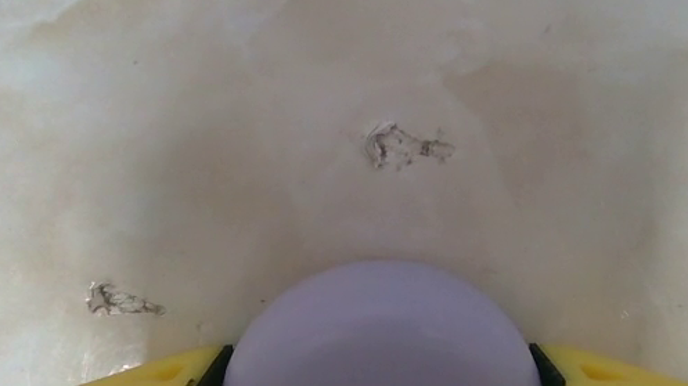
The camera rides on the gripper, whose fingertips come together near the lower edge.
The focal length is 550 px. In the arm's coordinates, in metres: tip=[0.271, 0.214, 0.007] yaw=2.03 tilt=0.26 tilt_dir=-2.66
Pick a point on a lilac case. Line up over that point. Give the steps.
Lilac case: pixel (379, 343)
Where the gripper would land: (383, 373)
Offset right in the picture ≈ -0.001 m
Offset up in the picture ≈ 0.016 m
Picture right, in the arm's axes = (cos(yaw), sin(yaw)) = (cos(2.03), sin(2.03)) = (-0.443, 0.896)
Picture up, in the arm's axes = (-sin(yaw), cos(yaw)) = (-0.896, -0.443)
Move = offset right · picture right + offset up · picture up = -0.001 · (-0.443, 0.896) + 0.016 · (-0.896, -0.443) = (-0.014, -0.008) m
Target = tip + move = (0.271, 0.214) + (-0.014, -0.008) = (0.257, 0.206) m
Length of the move = √((-0.014)² + (-0.008)²) = 0.016 m
Lined up already (within 0.02 m)? 0.016 < 0.02, so yes
